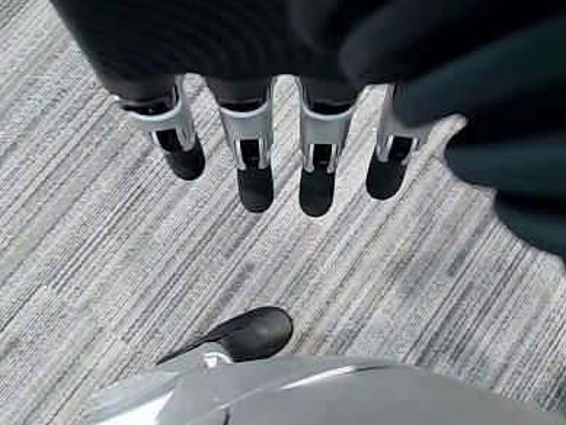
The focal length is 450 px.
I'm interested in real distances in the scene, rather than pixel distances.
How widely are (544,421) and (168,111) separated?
0.456 feet

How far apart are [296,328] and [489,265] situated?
0.265 meters

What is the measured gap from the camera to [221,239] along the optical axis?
57.4 centimetres

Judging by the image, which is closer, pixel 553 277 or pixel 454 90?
pixel 454 90

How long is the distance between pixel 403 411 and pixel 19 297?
0.538 m

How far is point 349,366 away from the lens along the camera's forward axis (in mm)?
188

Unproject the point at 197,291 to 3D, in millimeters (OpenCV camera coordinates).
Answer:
(-105, 98, 558)

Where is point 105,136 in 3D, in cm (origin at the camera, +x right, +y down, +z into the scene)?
(-22.1, -9.3, 59.5)

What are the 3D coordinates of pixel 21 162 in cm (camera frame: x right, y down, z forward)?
(-31.8, -5.9, 58.2)

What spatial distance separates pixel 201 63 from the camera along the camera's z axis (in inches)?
3.62

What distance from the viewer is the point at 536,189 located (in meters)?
0.079

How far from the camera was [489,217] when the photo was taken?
1.949ft

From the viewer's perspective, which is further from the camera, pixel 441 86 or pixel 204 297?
pixel 204 297

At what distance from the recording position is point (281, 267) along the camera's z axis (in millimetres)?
570

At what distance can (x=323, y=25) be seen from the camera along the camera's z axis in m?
0.072

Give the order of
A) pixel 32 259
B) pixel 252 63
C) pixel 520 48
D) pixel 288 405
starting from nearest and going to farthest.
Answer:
1. pixel 520 48
2. pixel 252 63
3. pixel 288 405
4. pixel 32 259

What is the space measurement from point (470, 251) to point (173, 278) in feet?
1.248

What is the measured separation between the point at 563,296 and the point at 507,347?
10.3 centimetres

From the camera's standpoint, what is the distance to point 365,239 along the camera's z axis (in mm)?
581

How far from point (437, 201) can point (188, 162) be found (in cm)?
48.5

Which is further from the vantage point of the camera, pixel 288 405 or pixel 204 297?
pixel 204 297

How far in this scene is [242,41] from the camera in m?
0.084

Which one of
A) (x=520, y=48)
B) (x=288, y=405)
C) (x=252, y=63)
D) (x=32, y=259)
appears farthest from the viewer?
(x=32, y=259)
